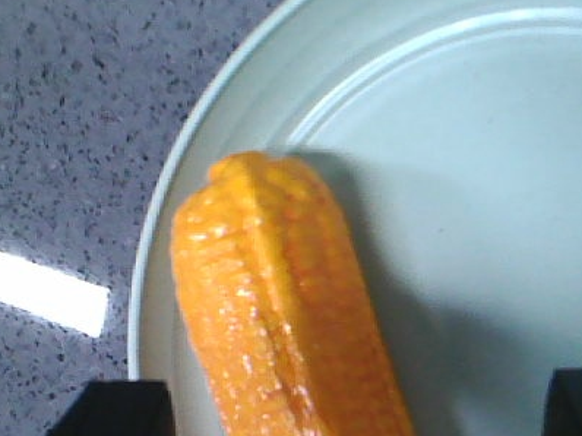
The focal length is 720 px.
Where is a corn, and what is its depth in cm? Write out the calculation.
Pixel: (280, 319)
Endpoints: (221, 416), (389, 361)
Span in the image = sqrt((389 - 221)^2 + (416 - 361)^2) = 177 px
Physical span ≈ 4.2 cm
Distance from the camera = focal length * physical span / span in the image = 720 * 4.2 / 177 = 17.1 cm
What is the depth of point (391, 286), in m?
0.197
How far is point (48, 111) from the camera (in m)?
0.252
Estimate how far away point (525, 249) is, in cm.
18.4
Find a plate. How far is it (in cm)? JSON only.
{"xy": [549, 100], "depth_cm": 18.3}
